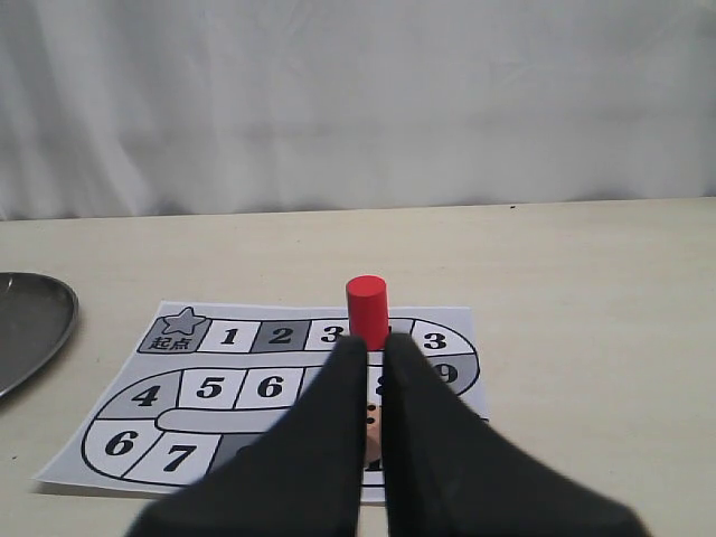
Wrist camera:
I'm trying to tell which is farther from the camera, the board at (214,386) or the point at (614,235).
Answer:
The point at (614,235).
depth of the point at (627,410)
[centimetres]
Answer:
Its depth is about 38.9 cm.
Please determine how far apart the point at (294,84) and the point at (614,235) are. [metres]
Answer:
They're about 0.407 m apart.
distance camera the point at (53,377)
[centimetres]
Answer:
Its depth is about 45.5 cm.
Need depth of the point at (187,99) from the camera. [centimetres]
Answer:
The point at (187,99) sits about 67.1 cm away.
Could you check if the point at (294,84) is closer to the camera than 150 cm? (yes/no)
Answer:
Yes
